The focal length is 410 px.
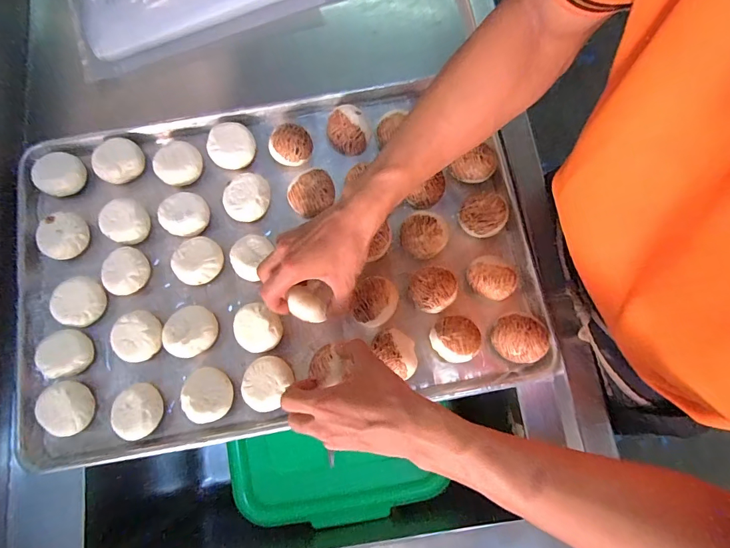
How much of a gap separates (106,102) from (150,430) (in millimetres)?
453

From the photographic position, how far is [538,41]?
338 mm

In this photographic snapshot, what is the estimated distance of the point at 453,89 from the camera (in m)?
0.354

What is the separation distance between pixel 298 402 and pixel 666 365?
0.298 m

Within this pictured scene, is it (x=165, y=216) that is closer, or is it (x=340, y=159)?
(x=165, y=216)

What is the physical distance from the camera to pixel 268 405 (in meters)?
0.432

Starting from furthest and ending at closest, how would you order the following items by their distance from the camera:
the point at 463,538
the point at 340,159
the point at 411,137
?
1. the point at 340,159
2. the point at 463,538
3. the point at 411,137

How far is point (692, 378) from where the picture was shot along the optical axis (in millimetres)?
291

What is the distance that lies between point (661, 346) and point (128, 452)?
514 mm

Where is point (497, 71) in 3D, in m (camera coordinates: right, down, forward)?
(0.111, -0.170, 0.346)

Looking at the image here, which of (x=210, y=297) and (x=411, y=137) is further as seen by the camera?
(x=210, y=297)

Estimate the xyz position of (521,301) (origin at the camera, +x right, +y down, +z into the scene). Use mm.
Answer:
(186, 33, 485)

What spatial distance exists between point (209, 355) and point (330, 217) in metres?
0.235

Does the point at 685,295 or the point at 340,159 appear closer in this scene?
the point at 685,295

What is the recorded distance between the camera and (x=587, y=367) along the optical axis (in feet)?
1.617

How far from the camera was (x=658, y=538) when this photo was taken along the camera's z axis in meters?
0.254

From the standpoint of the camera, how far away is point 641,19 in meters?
0.258

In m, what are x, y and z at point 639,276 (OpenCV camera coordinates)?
(0.211, 0.002, 0.316)

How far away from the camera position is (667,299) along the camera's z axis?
29.2 centimetres

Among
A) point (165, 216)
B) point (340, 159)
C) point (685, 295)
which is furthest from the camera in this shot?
point (340, 159)

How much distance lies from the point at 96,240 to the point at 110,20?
320 mm

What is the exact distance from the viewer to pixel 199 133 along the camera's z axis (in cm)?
54.2

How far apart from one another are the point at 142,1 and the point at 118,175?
0.285 meters
